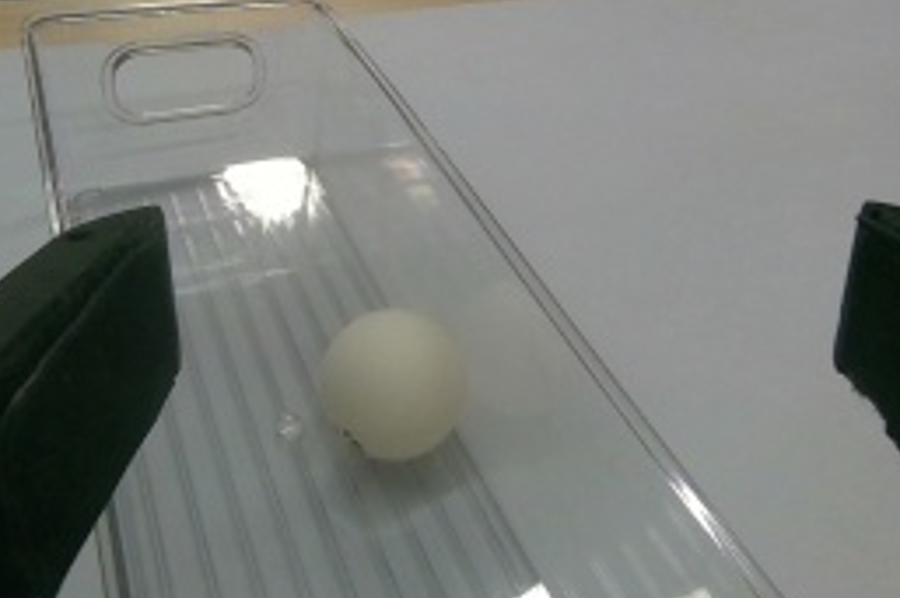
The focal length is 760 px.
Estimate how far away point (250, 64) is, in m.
0.291
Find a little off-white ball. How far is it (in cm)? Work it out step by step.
Location: (390, 379)
Endpoints: (344, 331), (448, 435)
Size in pixels = sqrt((448 - 344)^2 + (435 - 331)^2) = 147 px
Actual size: about 4.0 cm
Depth = focal length * actual size / size in pixels = 760 * 4.0 / 147 = 20.7 cm
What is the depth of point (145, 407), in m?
0.080
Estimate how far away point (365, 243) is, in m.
0.289
